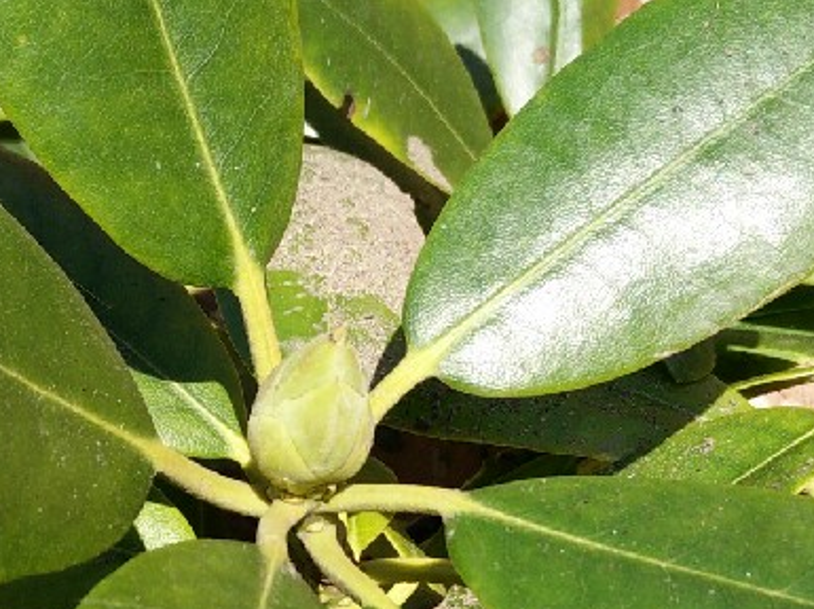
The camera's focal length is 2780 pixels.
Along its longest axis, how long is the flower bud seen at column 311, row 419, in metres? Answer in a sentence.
A ruler laid along the flower bud seen at column 311, row 419 would read about 0.025 m.
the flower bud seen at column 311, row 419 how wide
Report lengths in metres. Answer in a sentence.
From the image, the width of the flower bud seen at column 311, row 419 is estimated at 0.018 m.
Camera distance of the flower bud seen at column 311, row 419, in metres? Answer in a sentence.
Looking through the camera, the flower bud seen at column 311, row 419 is about 0.414 m away.
